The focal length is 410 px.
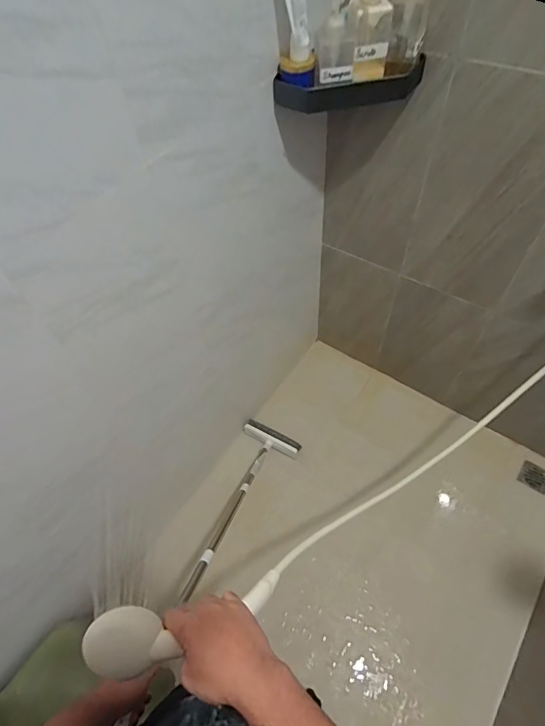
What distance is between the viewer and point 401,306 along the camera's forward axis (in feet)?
4.586

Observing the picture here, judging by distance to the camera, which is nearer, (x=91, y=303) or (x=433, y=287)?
(x=91, y=303)

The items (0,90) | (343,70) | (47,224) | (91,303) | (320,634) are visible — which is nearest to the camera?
(0,90)

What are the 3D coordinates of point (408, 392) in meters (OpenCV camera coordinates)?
(0.542, 0.117, 1.664)

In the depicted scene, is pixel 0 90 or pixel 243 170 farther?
pixel 243 170

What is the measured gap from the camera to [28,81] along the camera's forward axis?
1.684ft

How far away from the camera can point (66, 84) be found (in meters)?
0.549

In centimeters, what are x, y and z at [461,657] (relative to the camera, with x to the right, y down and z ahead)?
(52.9, 82.5, 116.0)

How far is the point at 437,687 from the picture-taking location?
3.719 feet

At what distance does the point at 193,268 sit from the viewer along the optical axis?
3.049 ft

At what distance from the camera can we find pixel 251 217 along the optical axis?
1.009 metres

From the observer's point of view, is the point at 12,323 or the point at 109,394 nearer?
the point at 12,323

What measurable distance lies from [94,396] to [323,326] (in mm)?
1011

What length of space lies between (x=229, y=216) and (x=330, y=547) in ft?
3.497

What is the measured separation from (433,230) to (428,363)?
513 mm

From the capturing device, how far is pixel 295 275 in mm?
1374

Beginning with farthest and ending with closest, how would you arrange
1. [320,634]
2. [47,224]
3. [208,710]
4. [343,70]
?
1. [320,634]
2. [343,70]
3. [47,224]
4. [208,710]

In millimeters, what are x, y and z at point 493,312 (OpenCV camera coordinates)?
(622, -142, 1190)

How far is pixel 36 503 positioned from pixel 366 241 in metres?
1.117

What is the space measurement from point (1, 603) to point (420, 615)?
1.115m

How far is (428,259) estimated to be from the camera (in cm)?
119.5

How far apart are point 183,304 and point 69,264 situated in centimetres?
31.8

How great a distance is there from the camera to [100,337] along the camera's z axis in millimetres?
791
